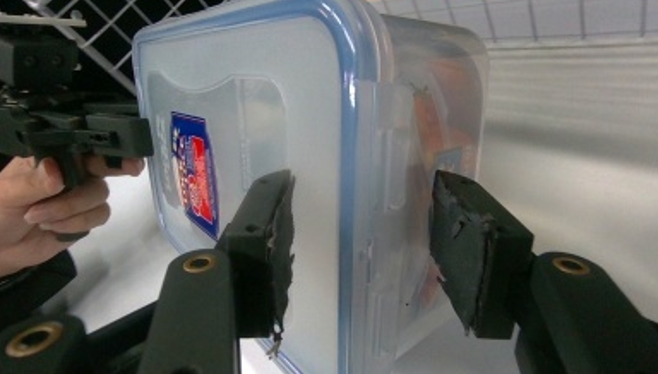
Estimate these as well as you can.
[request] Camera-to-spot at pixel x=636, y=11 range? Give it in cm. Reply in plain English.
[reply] Along the camera's viewing axis, the spot at pixel x=636, y=11 is 20.2 centimetres out.
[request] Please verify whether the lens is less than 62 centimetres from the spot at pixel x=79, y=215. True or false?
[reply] True
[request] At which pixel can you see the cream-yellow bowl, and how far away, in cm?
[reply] I can't spot any cream-yellow bowl.
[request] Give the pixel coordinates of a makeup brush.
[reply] I can't spot any makeup brush.
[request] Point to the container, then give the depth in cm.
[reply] x=245, y=108, 12.6 centimetres
